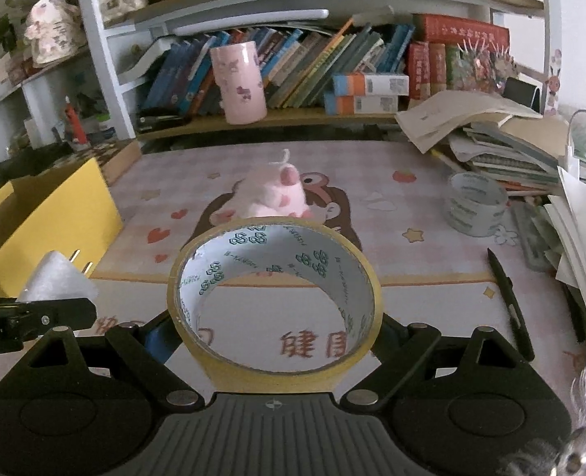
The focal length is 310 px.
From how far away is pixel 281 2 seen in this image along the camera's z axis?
548mm

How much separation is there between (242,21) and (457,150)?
0.457 metres

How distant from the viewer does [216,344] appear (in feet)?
0.811

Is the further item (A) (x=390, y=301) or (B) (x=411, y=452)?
(A) (x=390, y=301)

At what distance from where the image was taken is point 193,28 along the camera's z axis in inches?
18.91

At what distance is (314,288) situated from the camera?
0.289m

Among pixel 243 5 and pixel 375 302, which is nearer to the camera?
pixel 375 302

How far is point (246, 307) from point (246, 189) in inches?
4.94

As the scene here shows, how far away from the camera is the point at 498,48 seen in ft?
1.443

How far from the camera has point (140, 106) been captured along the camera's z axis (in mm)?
630

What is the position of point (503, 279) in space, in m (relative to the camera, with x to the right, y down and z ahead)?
(0.215, 0.043, 0.256)

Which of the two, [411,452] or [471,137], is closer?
[411,452]

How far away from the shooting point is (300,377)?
85mm

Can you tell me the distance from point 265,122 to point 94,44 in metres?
0.429

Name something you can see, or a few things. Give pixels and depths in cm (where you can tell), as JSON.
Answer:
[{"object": "pink cylinder", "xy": [242, 82], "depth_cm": 51.4}, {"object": "desk mat", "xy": [426, 259], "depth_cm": 30.2}, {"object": "clear tape roll", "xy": [475, 205]}, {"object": "black pen", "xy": [512, 304], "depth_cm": 23.2}, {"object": "charger", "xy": [57, 279], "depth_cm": 13.9}, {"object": "yellow tape roll", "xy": [217, 357]}]

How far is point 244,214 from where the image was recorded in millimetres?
306

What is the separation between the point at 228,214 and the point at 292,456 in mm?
288

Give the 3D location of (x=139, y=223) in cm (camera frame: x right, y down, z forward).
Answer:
(-22.2, -2.2, 40.4)
